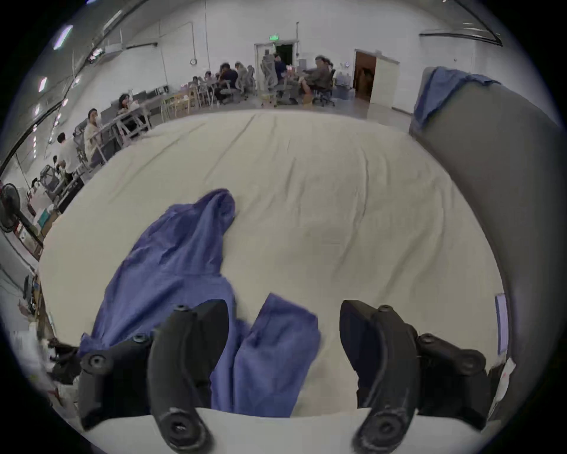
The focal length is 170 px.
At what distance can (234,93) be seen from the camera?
11.235ft

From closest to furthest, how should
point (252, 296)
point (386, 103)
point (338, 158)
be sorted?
point (252, 296), point (338, 158), point (386, 103)

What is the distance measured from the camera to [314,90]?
2977mm

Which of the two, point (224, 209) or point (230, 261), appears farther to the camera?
point (224, 209)

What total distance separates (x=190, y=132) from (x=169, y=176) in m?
0.441

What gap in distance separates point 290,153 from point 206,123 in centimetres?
64.9

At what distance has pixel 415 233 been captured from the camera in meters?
0.289

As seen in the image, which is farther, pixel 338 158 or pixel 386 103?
pixel 386 103

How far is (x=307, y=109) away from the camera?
2.860 meters

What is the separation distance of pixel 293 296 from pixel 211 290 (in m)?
0.121

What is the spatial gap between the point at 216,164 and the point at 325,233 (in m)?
0.370

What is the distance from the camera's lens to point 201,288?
228mm

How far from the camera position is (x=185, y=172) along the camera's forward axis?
17.13 inches

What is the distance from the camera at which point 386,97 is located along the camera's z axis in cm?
430.3

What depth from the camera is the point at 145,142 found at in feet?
2.356

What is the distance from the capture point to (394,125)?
9.502ft

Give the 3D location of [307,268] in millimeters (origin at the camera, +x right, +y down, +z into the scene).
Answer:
(37, 63, 251)

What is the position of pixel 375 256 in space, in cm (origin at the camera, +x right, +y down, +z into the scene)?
(15.9, 5.1, 26.0)

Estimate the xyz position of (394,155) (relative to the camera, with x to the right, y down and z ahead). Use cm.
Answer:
(42.3, -27.3, 51.4)

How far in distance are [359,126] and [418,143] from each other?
372 mm

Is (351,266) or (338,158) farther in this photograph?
(338,158)

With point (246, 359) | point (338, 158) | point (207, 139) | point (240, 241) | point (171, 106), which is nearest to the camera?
point (246, 359)

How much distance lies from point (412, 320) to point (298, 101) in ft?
13.640
